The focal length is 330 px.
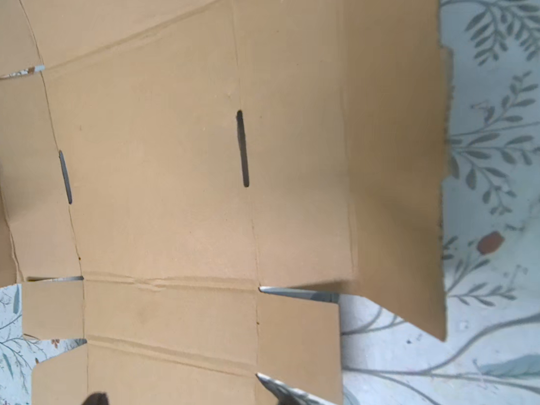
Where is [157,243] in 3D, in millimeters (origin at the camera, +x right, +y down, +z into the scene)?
(-79, 26, 218)

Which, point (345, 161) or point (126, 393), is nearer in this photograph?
point (345, 161)

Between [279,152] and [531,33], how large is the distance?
4.19 inches

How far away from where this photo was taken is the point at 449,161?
0.560 ft

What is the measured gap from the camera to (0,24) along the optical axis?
204mm

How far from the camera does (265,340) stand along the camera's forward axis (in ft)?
0.63

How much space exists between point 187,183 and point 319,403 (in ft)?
0.45

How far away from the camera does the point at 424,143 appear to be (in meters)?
0.16

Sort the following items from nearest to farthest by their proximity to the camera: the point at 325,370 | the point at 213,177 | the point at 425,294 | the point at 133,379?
the point at 425,294 < the point at 325,370 < the point at 213,177 < the point at 133,379

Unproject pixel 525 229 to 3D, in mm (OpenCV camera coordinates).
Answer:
(97, 11, 159)

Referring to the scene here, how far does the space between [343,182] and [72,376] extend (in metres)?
0.26

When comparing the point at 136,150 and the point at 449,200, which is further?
the point at 136,150

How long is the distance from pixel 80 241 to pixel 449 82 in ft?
0.80

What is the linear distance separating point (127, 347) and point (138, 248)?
0.239 feet

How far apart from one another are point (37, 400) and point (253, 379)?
0.22 meters

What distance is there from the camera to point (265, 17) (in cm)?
18.9

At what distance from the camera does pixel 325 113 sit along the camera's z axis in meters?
0.18

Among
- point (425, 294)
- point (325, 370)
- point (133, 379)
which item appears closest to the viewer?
point (425, 294)

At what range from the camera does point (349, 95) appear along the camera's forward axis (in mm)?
178

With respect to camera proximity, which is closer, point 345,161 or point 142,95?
point 345,161

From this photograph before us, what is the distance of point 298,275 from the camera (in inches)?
7.42

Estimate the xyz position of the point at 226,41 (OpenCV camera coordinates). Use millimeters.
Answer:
(-27, -86, 195)

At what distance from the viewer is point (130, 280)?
0.750 ft
